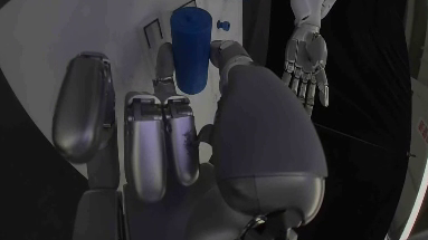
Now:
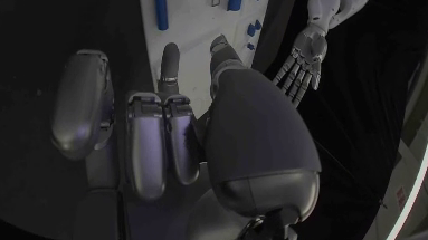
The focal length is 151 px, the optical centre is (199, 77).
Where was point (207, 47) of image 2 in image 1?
hidden
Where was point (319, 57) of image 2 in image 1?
[320, 64]
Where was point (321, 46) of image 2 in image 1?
[319, 48]
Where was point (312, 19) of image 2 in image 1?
[300, 20]
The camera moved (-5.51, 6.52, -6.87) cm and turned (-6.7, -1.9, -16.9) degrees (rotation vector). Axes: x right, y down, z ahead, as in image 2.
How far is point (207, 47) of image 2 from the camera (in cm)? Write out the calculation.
Match in image 1: hidden, so can't triangulate
Estimated depth ≈ 27.6 cm
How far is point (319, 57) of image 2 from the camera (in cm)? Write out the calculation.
Match in image 1: (320, 64)
Lens distortion: too large to triangulate
Estimated depth ≈ 33.7 cm
